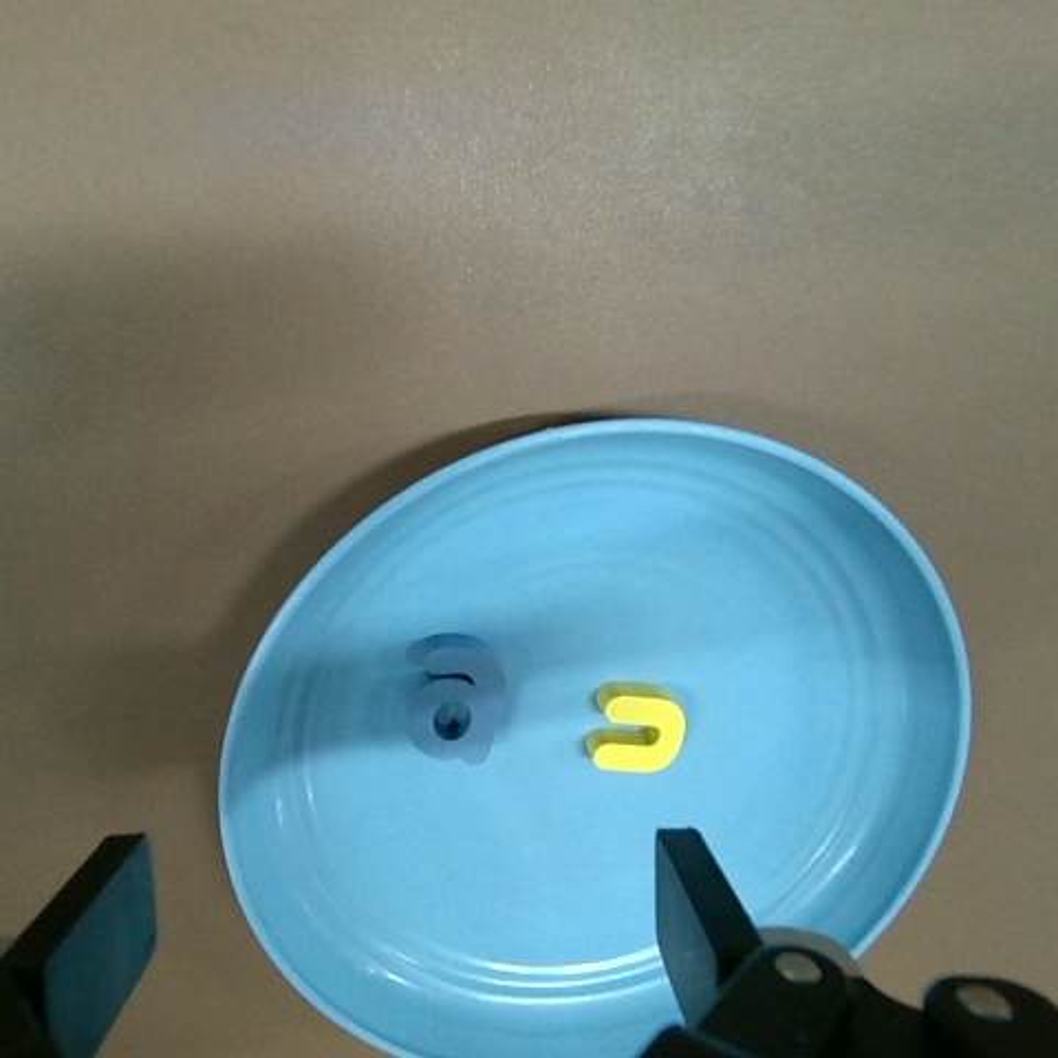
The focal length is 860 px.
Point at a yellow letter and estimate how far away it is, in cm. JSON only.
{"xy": [642, 730], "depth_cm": 23.6}
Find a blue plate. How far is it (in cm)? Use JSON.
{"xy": [790, 594], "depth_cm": 22.8}
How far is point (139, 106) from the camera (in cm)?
18.2
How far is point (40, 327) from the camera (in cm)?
19.4
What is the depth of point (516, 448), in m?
0.186
